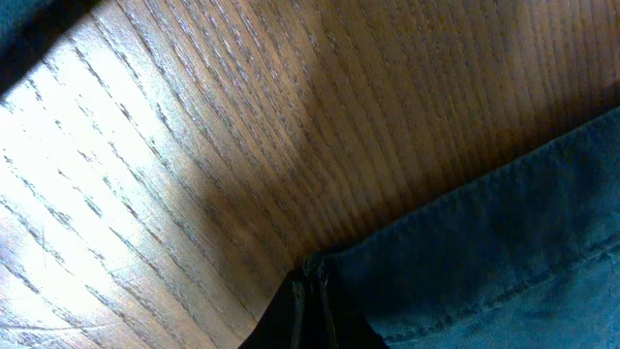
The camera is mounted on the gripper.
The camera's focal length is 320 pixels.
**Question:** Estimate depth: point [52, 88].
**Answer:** 6.6 centimetres, roughly.

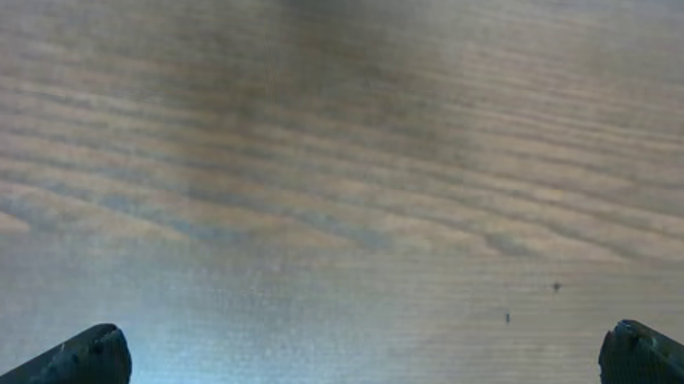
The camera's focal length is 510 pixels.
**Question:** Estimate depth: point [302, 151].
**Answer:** 28.3 centimetres, roughly.

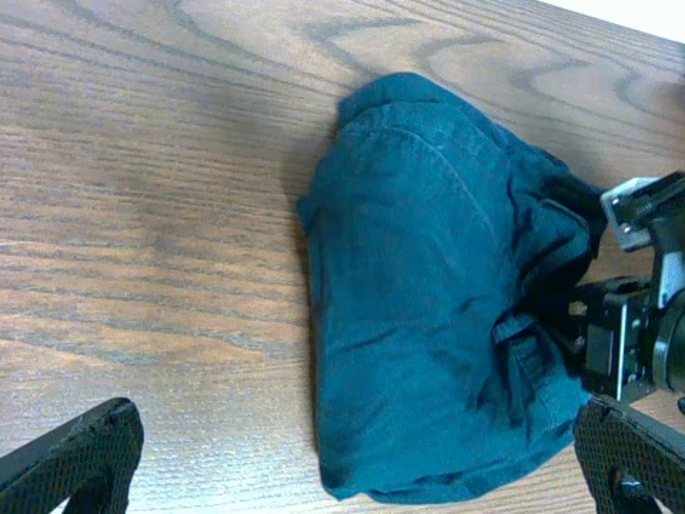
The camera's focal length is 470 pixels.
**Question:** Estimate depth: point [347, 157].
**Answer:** 31.4 centimetres, roughly.

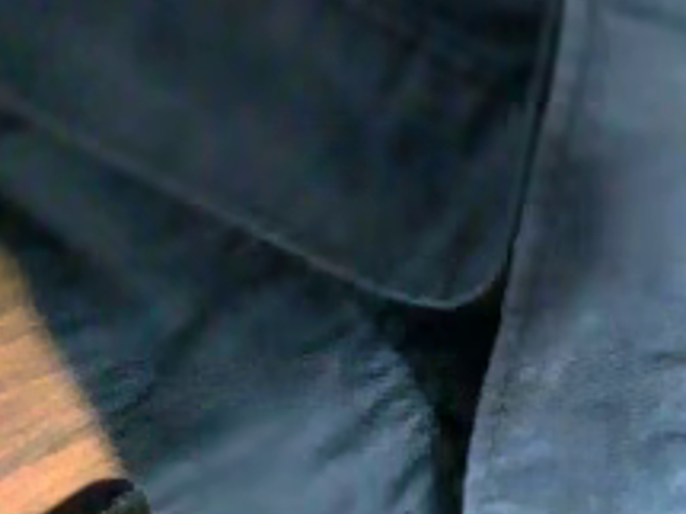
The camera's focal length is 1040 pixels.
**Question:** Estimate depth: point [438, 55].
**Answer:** 15.9 centimetres, roughly.

